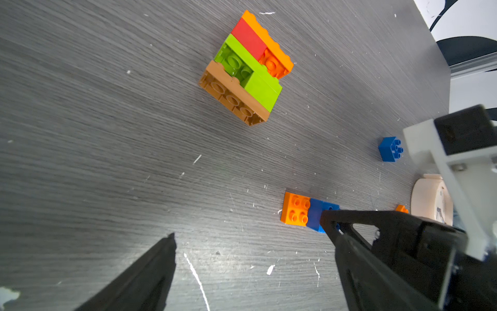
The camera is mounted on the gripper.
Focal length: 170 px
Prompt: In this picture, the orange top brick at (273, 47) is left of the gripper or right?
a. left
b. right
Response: b

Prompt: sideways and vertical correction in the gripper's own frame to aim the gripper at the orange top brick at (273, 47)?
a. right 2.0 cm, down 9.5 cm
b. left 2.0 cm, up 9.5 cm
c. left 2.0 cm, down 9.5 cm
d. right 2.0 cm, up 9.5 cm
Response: d

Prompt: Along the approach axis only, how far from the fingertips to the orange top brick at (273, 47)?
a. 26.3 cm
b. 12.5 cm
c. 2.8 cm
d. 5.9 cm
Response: b

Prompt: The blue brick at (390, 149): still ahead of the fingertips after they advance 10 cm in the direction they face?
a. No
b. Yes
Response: b

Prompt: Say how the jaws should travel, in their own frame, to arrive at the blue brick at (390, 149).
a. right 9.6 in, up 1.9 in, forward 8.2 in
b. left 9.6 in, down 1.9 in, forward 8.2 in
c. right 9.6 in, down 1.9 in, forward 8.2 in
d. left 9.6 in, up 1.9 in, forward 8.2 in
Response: c

